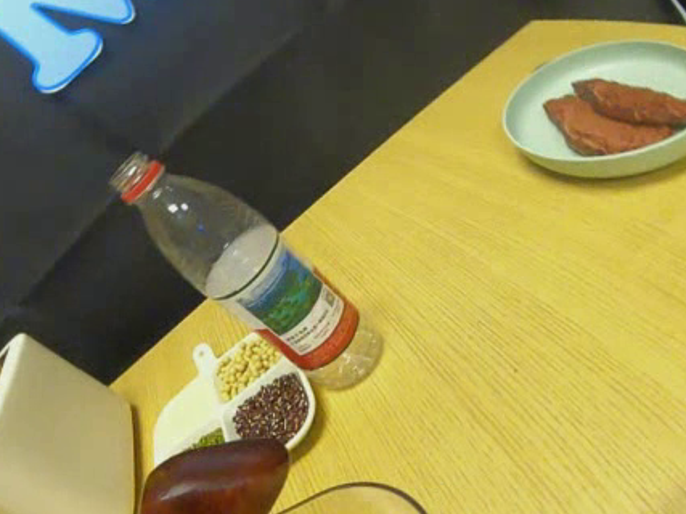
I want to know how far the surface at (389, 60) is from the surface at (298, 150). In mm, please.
200
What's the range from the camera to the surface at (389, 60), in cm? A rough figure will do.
68
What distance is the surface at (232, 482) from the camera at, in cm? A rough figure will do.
8
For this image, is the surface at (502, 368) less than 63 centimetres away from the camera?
Yes
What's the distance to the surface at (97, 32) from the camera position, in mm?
551
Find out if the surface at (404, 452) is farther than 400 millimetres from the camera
No
